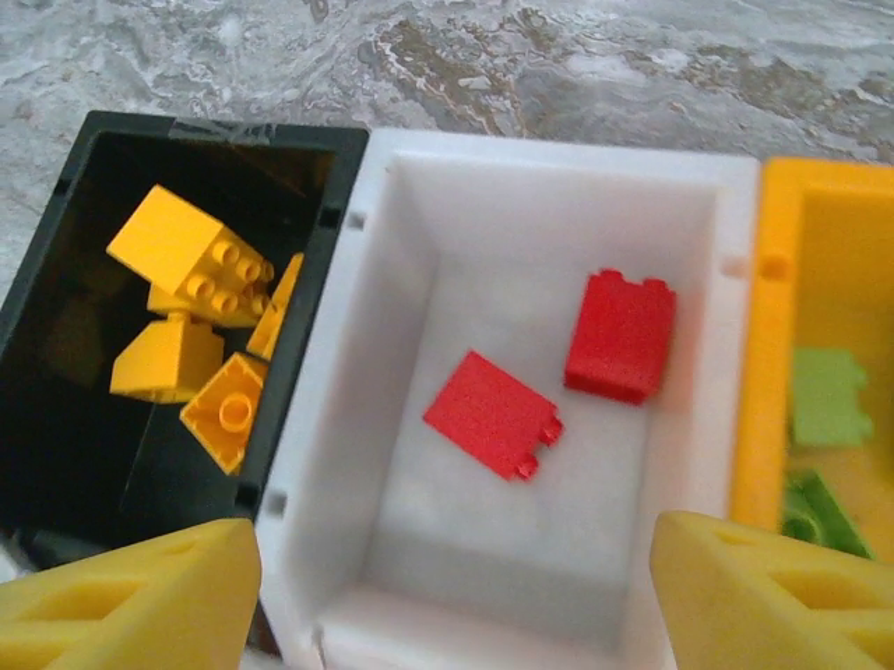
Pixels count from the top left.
Distance from the jaw tips to the black bin at pixel 211,129 along the approach axis? Tell me briefly.
0.141 meters or so.
Gripper pointing at the orange bin at pixel 767,351 with under 0.04 meters of offset from its axis? Return a boolean.
false
How far is the white bin at pixel 559,155 beyond where the jaws currently end, along the gripper axis? Answer in a sentence.
It's 0.105 meters.
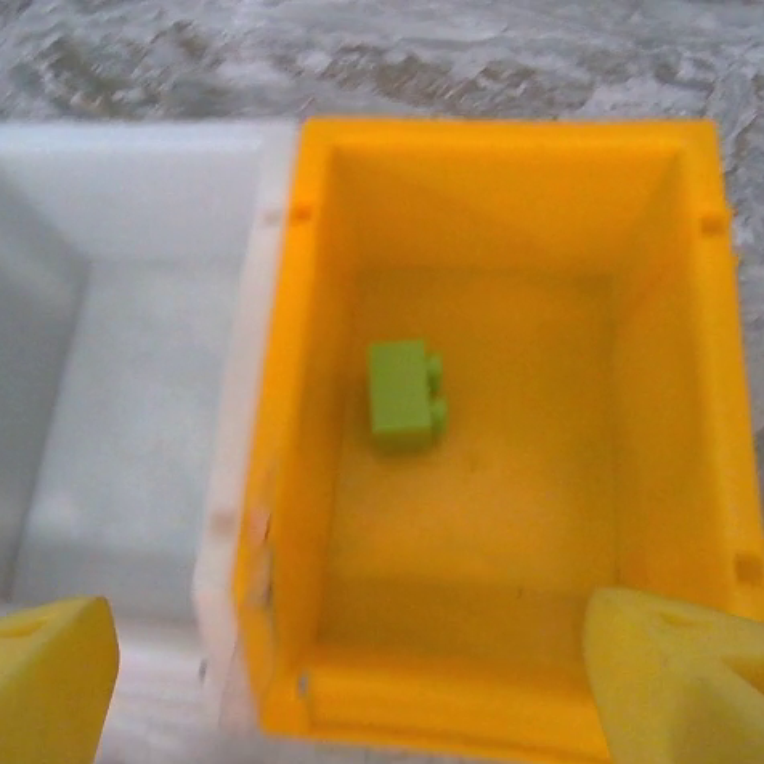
Distance from the jaw tips to the lone green lego along the approach axis? Tell me briefly.
0.116 meters or so.
Gripper pointing at the lone green lego with under 0.05 meters of offset from its axis? Return a boolean.
true
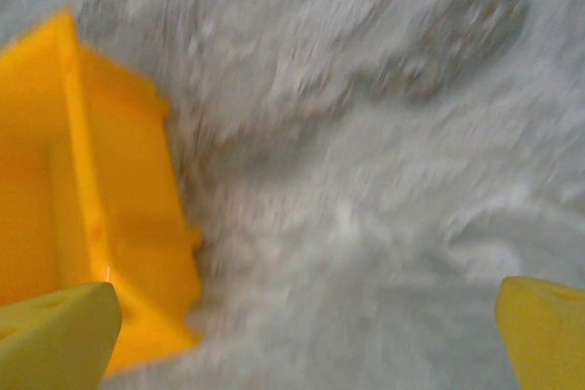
Distance from the jaw tips to the orange-yellow bin at pixel 65,201 along the approach axis? Tell me briefly.
0.160 meters or so.
